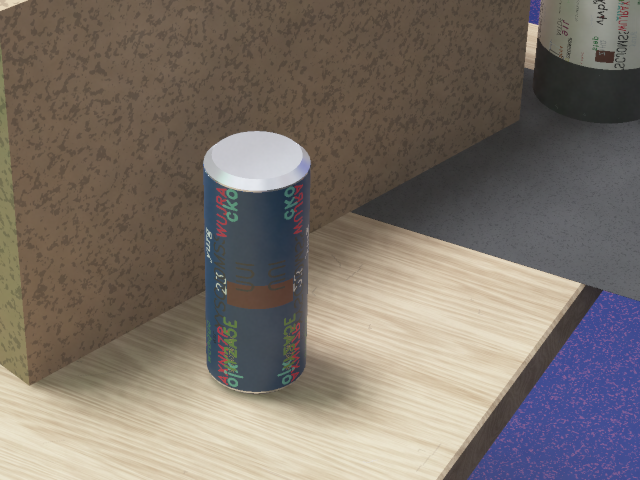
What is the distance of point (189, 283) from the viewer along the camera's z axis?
41.03 inches

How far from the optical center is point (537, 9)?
105.40 inches

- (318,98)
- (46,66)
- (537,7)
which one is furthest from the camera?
(537,7)

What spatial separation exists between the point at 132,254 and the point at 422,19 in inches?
9.17

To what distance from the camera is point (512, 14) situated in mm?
1161

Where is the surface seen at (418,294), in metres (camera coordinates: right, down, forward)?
(0.056, 0.031, 1.057)

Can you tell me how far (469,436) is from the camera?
0.957m

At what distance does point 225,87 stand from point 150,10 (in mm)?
81

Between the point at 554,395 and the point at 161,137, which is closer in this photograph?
the point at 161,137

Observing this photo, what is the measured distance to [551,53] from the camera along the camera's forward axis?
3.975 feet

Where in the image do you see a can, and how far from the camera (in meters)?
(256,260), 0.926 meters

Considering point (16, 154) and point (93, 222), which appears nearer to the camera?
point (16, 154)

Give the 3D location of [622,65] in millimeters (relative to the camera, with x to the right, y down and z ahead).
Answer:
(193, -111, 1193)

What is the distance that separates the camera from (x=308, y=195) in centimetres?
92.9

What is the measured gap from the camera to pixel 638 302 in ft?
6.875

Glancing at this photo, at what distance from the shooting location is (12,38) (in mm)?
870

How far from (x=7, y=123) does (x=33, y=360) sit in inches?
5.73

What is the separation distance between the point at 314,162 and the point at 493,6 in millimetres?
160
